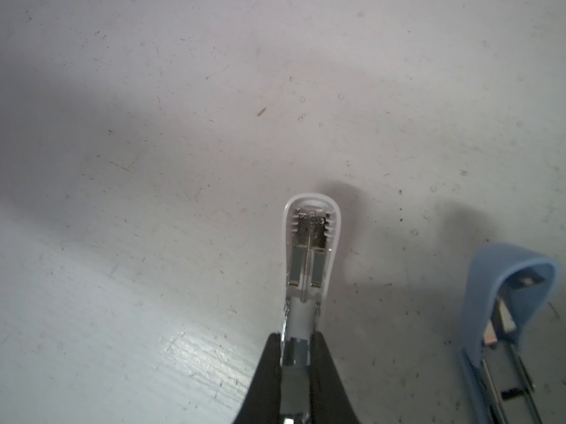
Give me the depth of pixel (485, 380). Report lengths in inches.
Approximately 4.2 in.
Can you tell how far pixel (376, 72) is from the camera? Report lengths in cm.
Depth: 16.5 cm.
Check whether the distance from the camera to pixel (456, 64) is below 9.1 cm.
No
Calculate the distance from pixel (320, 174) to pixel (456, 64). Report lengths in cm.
I get 12.2 cm.
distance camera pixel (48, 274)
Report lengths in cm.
That's 16.0 cm.
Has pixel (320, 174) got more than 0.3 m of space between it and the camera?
No
